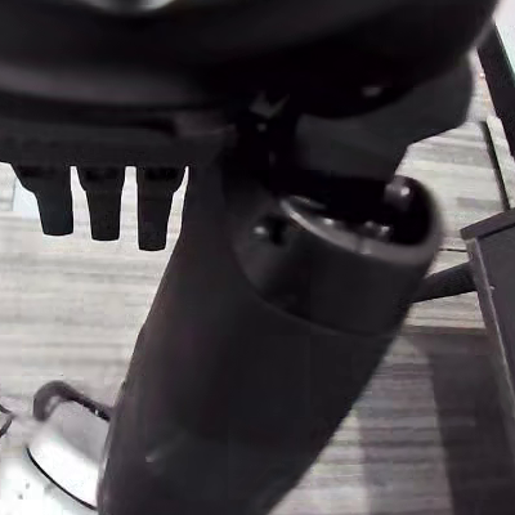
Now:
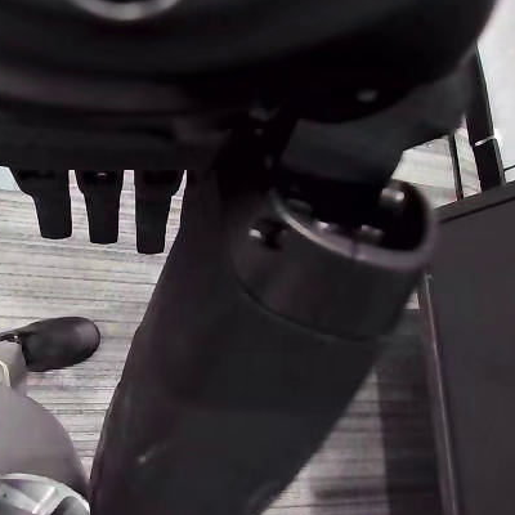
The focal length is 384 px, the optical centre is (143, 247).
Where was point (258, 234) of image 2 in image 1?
[263, 231]
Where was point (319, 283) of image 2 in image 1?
[325, 279]
